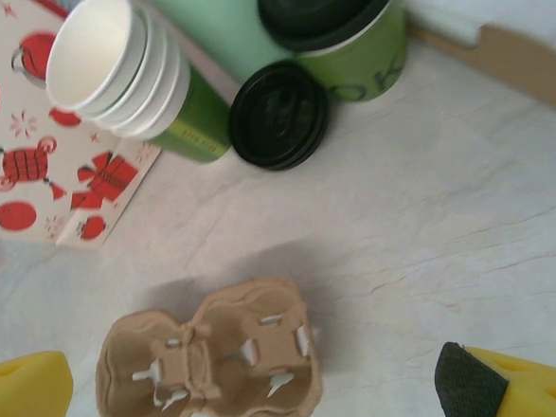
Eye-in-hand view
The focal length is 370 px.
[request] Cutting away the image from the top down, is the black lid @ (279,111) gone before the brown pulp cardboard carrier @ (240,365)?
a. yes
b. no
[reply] a.
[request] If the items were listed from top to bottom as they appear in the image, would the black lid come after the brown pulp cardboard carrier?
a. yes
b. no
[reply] b.
